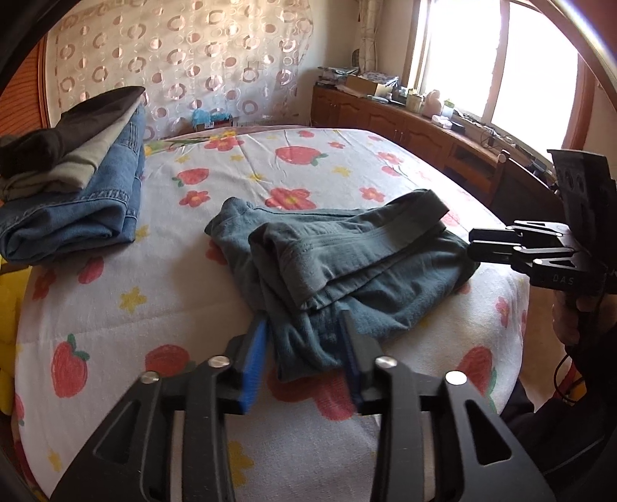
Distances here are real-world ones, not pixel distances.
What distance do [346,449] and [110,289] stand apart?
207 millimetres

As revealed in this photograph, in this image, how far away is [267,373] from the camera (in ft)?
0.426

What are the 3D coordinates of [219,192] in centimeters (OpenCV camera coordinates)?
(-9.5, -7.8, 25.4)

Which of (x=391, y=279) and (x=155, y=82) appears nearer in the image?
(x=391, y=279)

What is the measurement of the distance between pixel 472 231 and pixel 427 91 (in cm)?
203.5

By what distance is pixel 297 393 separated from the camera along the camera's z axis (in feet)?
0.404

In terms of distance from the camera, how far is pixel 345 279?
143 millimetres

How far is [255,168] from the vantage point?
0.985ft

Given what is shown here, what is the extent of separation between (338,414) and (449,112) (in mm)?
1883

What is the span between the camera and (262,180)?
0.279 metres

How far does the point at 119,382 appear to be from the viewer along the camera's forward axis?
0.105m

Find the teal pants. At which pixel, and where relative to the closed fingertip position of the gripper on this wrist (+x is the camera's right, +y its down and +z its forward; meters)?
[347,263], offset (0.028, -0.033, 0.014)

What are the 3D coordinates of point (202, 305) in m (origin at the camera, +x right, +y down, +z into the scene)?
(-0.070, 0.031, 0.156)

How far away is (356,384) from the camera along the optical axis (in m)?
0.070

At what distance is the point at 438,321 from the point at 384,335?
6.4cm

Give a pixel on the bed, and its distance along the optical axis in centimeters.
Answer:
(327, 162), 33.8 centimeters

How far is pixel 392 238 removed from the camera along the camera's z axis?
17.5 cm

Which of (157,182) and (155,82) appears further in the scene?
(155,82)

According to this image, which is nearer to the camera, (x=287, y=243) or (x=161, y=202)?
(x=287, y=243)
